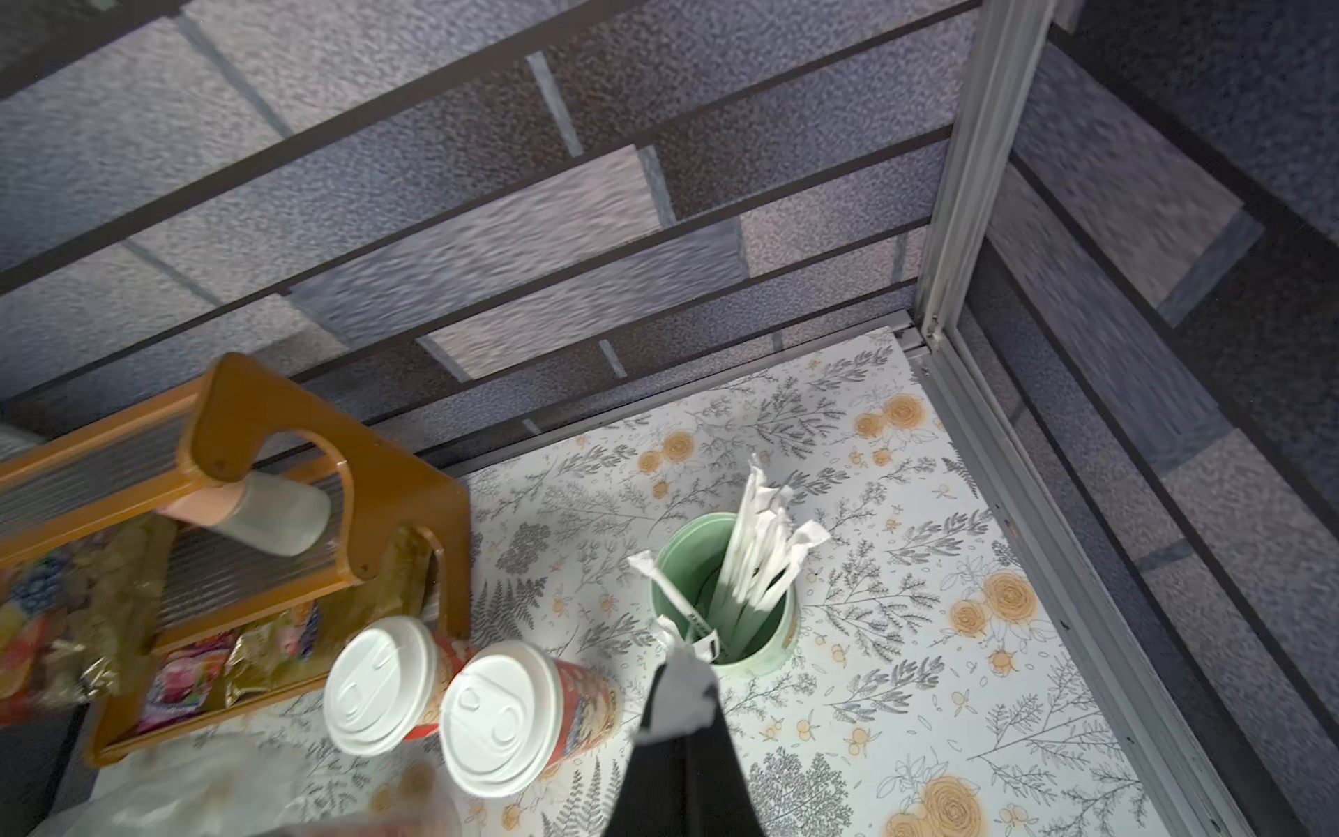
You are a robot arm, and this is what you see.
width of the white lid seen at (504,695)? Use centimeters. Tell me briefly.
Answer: 8.5 centimetres
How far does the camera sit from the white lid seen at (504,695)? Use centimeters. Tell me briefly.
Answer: I'd estimate 32.5 centimetres.
